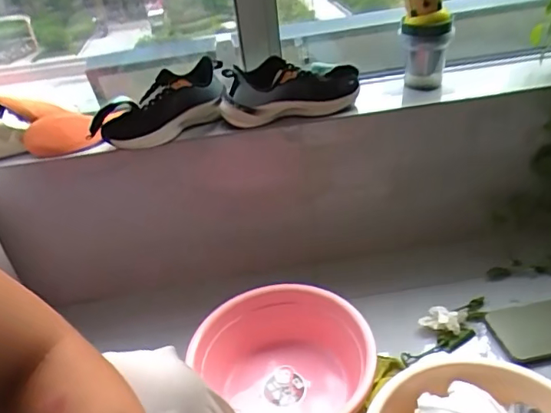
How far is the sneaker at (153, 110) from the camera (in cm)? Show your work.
Edge pixels: (89, 129), (222, 66)
Real size parallel to the image plane ≈ 28.3 cm
Size in pixels = √((222 - 89)² + (129 - 66)²) = 147 px
Focal length ≈ 490 px
Depth = focal length × real size / size in pixels = 490 × 28.3 / 147 = 94.3 cm
